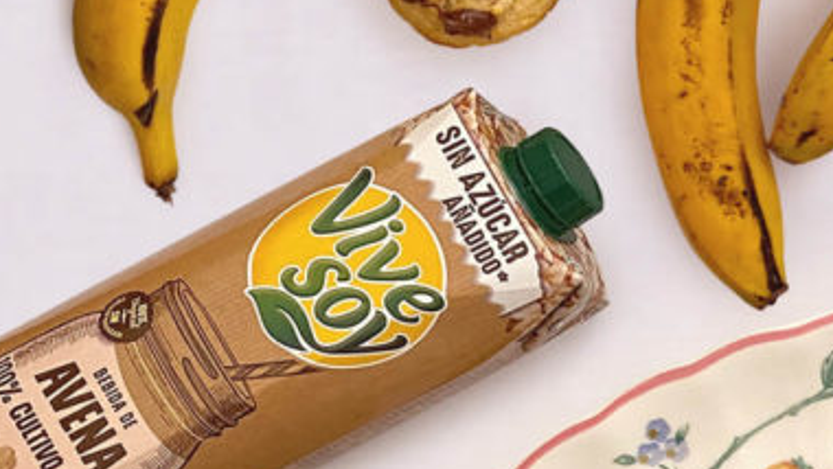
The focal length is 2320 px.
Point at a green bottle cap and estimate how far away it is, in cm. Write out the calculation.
Location: (553, 182)
Edge pixels: (522, 141), (582, 222)
Apparent size = √((582 - 522)² + (222 - 141)²) = 101 px
Real size ≈ 3.1 cm
Depth = focal length × real size / apparent size = 2320 × 3.1 / 101 = 71.2 cm
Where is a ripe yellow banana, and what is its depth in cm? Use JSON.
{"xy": [724, 20], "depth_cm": 75.5}
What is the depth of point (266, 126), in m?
0.79
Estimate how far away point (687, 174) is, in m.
0.76
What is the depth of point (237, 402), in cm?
72.0
